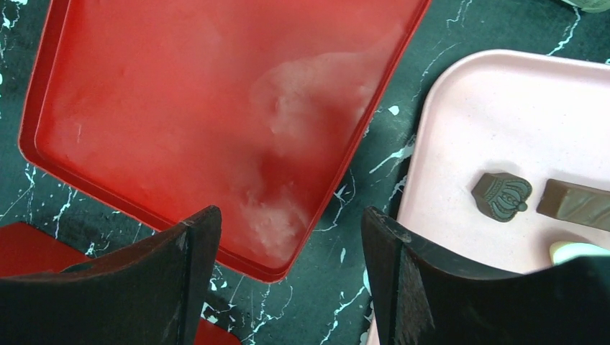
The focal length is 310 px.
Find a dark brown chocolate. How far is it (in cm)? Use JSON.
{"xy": [575, 204], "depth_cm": 16.0}
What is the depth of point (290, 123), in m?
0.188
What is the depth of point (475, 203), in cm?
18.1
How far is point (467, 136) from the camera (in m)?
0.174
